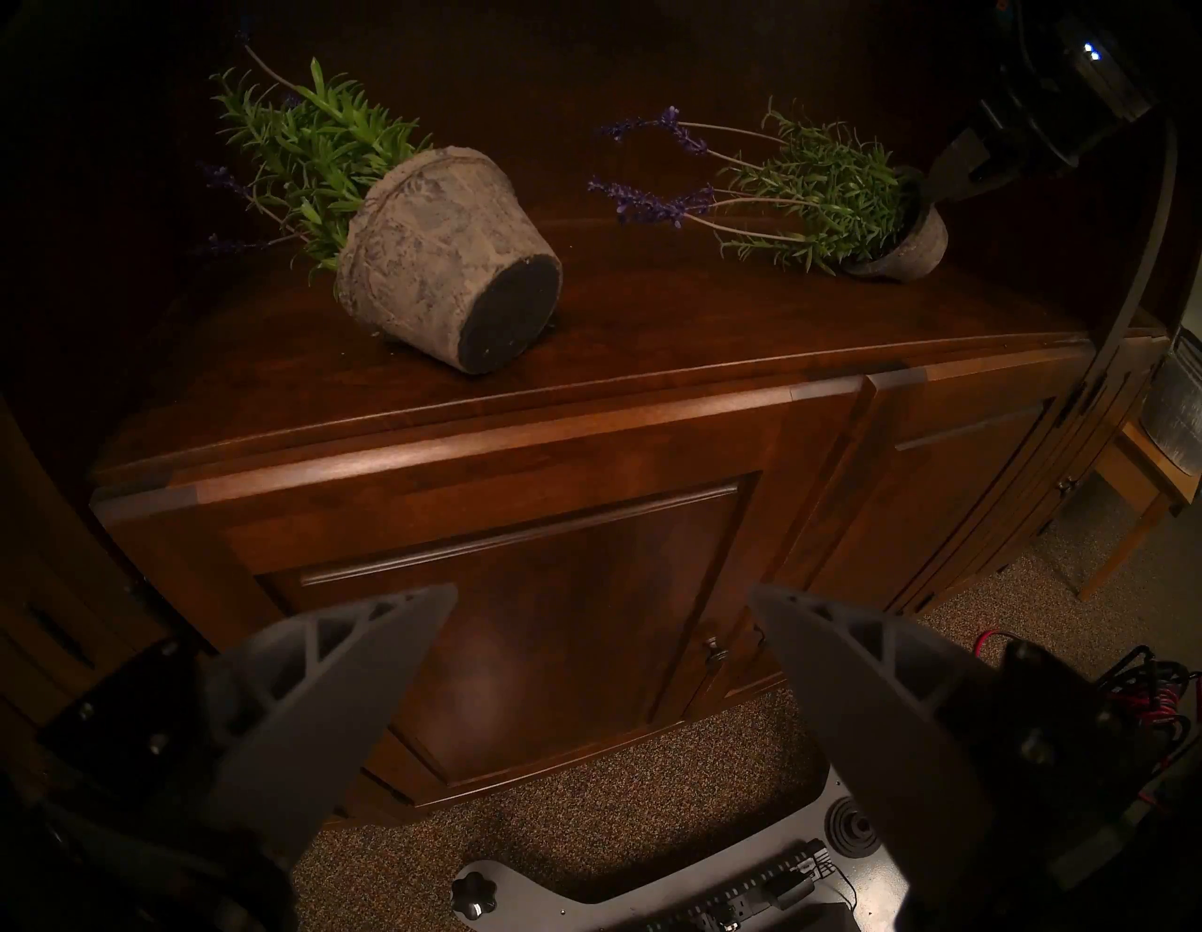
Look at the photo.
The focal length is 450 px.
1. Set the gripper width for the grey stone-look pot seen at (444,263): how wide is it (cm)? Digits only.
9.2
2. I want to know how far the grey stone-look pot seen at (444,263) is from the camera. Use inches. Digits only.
6.6
